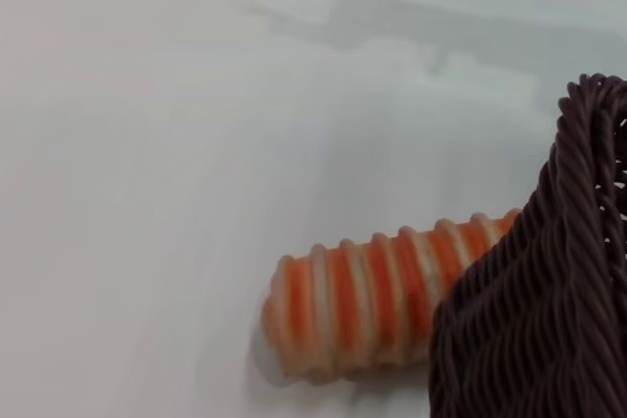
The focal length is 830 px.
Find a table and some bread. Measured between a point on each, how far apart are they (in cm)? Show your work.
Table: pixel (253, 43), depth ≈ 62.8 cm
Bread: pixel (349, 303), depth ≈ 40.4 cm
Offset across the image ≈ 16.7 cm
Depth offset = 62.8 - 40.4 = 22.4 cm
Distance = √(offset across the image² + depth offset²) = √(16.7² + 22.4²) = 27.9 cm
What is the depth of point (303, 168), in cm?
52.8
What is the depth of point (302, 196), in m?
0.510
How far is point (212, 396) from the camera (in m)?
0.407
